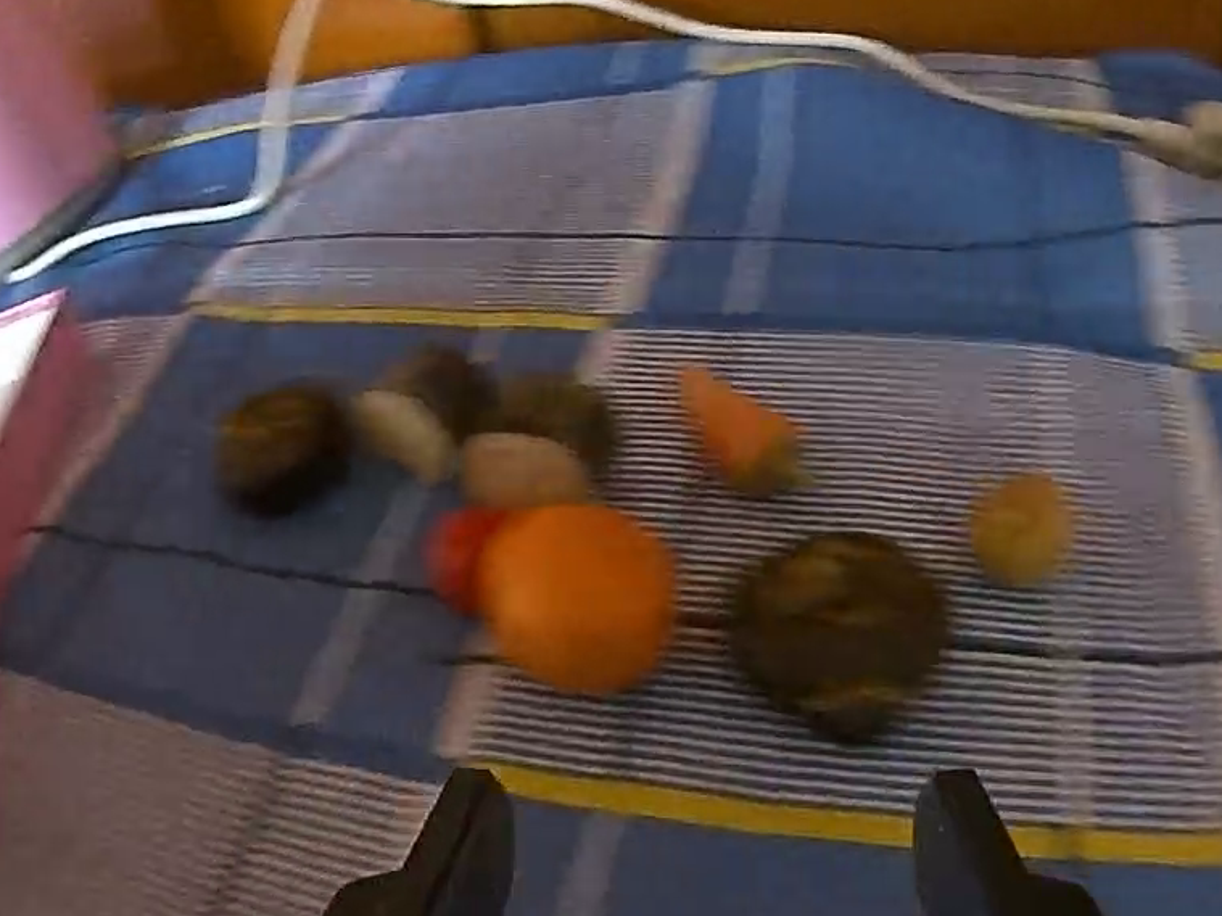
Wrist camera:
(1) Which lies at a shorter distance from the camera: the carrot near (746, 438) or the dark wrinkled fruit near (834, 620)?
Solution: dark wrinkled fruit
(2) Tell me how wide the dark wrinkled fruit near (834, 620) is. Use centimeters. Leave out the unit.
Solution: 4.1
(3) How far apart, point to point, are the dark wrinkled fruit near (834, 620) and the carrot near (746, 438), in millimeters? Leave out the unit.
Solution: 66
